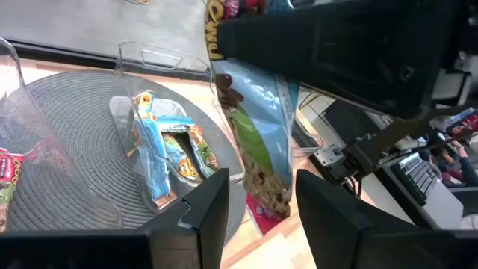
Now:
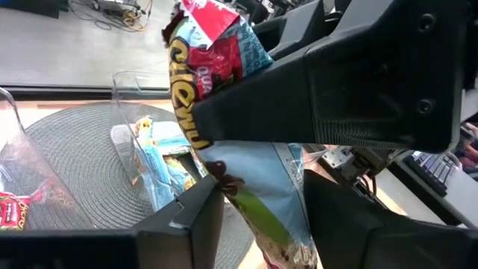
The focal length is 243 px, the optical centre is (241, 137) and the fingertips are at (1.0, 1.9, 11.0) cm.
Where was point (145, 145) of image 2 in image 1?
[145, 118]
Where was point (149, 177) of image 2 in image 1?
[145, 151]
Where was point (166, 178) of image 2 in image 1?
[162, 153]
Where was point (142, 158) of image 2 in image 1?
[141, 131]
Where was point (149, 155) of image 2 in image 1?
[148, 129]
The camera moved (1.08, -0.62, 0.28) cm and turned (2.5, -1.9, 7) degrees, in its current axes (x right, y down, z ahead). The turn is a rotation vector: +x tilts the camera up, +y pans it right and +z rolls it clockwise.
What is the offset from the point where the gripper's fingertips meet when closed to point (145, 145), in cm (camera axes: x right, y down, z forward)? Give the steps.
In image 1: (145, 118)
Lens distortion: small
Without the rotation = (145, 118) rotated by (-2.5, 1.9, -7) degrees = (153, 140)
Parallax in x = 153 - 145 = 8 px, too small to triangulate
Estimated depth ~ 33.2 cm
Right of the camera = (x - centre x) * depth / focal length = (145 - 241) * 33.2 / 243 = -13.1 cm
Down from the camera = (y - centre y) * depth / focal length = (145 - 137) * 33.2 / 243 = 1.1 cm
Offset = (right, down, depth) - fingertips = (-13.1, 1.1, 33.2) - (1.0, 1.9, 11.0) = (-14.1, -0.8, 22.2) cm
Between the fingers? no
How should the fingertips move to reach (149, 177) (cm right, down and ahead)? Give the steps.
In image 1: (145, 151)
Lens distortion: small
Without the rotation = (145, 151) rotated by (-2.5, 1.9, -7) degrees = (157, 172)
Parallax in x = 157 - 149 = 8 px, too small to triangulate
Estimated depth ~ 33.1 cm
Right of the camera = (x - centre x) * depth / focal length = (149 - 241) * 33.1 / 243 = -12.5 cm
Down from the camera = (y - centre y) * depth / focal length = (177 - 137) * 33.1 / 243 = 5.4 cm
Offset = (right, down, depth) - fingertips = (-12.5, 5.4, 33.1) - (1.0, 1.9, 11.0) = (-13.5, 3.5, 22.1) cm
Between the fingers? no
